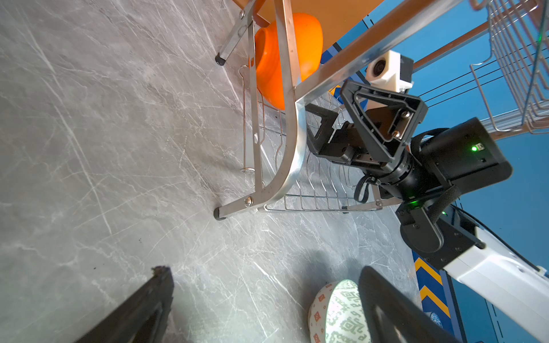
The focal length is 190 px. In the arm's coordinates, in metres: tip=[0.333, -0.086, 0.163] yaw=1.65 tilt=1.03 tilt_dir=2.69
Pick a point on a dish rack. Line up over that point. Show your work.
Dish rack: at (311, 183)
Going straight down, the gripper lands at: (172, 263)
Offset right in the image ~ 0.242 m
Offset up in the image ~ 0.123 m
Image right, in the arm's axes = (cos(yaw), sin(yaw)) = (cos(1.65), sin(1.65)) = (-0.079, 0.997)
Image up, in the arm's axes = (-sin(yaw), cos(yaw)) = (-0.997, -0.079)
Move = offset right * image right + offset up * image up = 0.242 * (-0.079, 0.997) + 0.123 * (-0.997, -0.079) = (-0.142, 0.232) m
New position = tip + move = (0.333, -0.086) + (-0.142, 0.232) = (0.191, 0.146) m
Length of the move = sqrt((-0.142)**2 + 0.232**2) = 0.272 m
Lined up already (within 0.02 m)? 0.272 >= 0.02, so no
